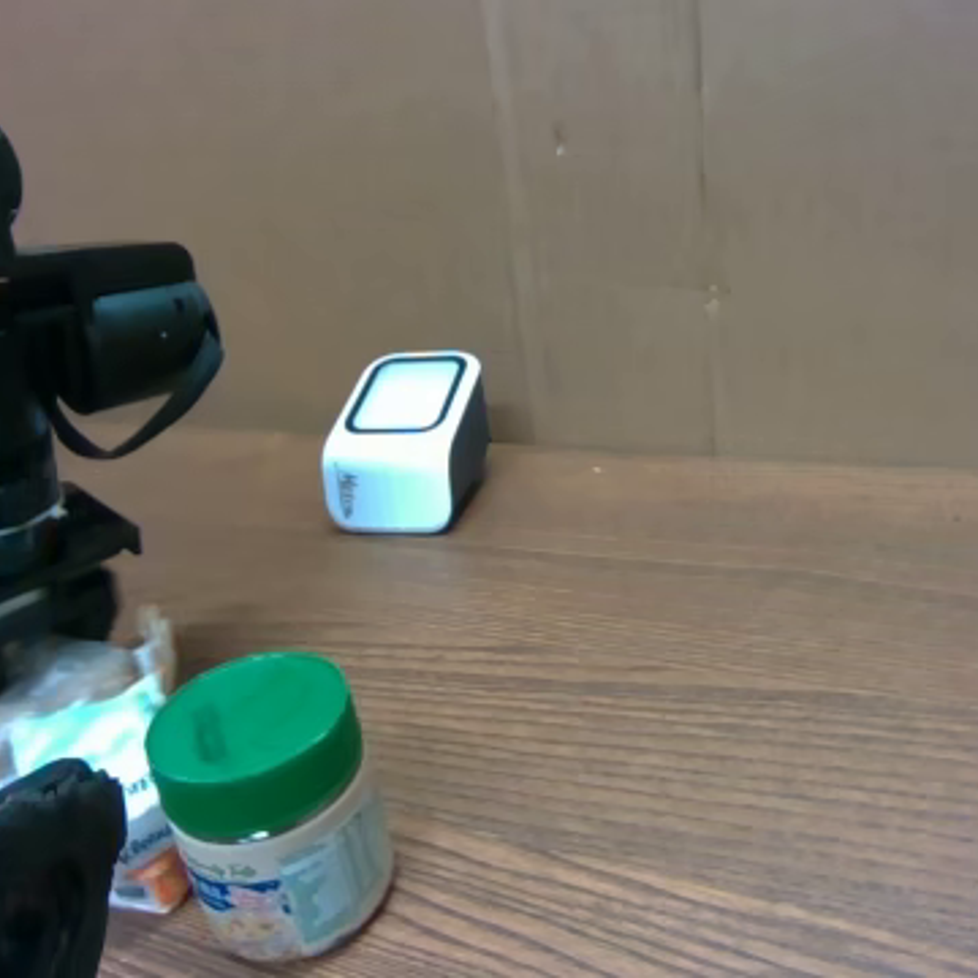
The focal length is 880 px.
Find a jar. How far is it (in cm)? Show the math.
Position in the image: (262, 770)
Endpoints: (174, 838), (372, 779)
Apparent size = sqrt((372 - 174)**2 + (838 - 779)**2) = 207 px
Real size ~ 6.1 cm
Depth = focal length * real size / apparent size = 880 * 6.1 / 207 = 25.9 cm
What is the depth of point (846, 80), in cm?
51.7
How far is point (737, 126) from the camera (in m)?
0.551
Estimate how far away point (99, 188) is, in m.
0.788
